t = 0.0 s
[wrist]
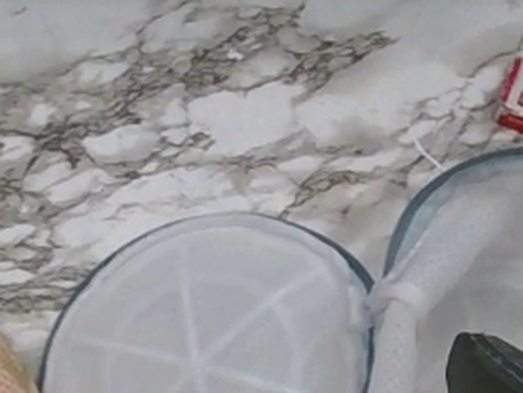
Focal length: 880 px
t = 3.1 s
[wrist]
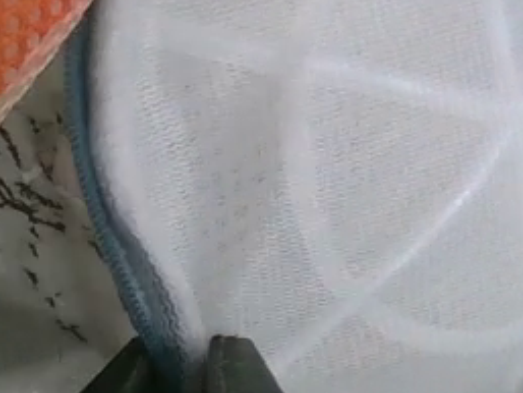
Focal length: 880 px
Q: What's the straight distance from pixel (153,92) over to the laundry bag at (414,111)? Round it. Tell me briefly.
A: Straight-line distance, pixel (153,92) to the laundry bag at (414,111): 2 in.
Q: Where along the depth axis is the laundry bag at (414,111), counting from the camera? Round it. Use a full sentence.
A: The camera is separated from the laundry bag at (414,111) by 6 in.
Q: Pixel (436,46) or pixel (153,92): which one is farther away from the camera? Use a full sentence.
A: In this photo, of pixel (436,46) and pixel (153,92), the more distant one is pixel (436,46).
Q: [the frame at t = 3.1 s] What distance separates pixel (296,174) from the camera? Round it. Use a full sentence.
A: Relative to the camera, pixel (296,174) sits at a depth of 6 in.
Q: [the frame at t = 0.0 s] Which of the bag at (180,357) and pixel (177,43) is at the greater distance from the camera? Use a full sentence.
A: Out of the bag at (180,357) and pixel (177,43), the one further from the camera is pixel (177,43).
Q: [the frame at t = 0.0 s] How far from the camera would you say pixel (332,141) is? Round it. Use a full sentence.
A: The camera's distance to pixel (332,141) comes out to 19 in.
